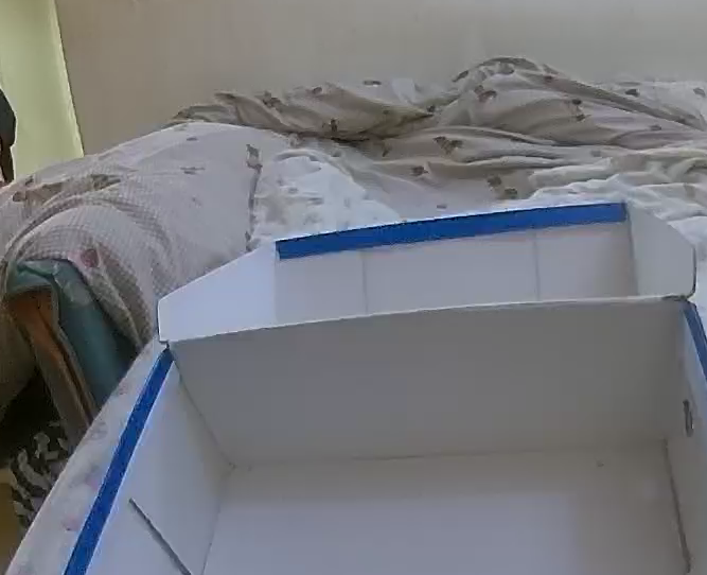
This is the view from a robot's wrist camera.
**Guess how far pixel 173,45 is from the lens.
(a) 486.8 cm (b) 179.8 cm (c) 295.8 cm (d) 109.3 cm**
(b) 179.8 cm

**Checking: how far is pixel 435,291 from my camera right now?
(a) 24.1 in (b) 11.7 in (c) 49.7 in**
(a) 24.1 in

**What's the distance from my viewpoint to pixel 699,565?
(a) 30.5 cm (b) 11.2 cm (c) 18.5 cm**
(a) 30.5 cm

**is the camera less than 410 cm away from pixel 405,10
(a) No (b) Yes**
(b) Yes

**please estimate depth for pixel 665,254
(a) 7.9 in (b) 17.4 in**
(b) 17.4 in

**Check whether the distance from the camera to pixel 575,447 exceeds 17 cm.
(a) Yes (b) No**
(a) Yes

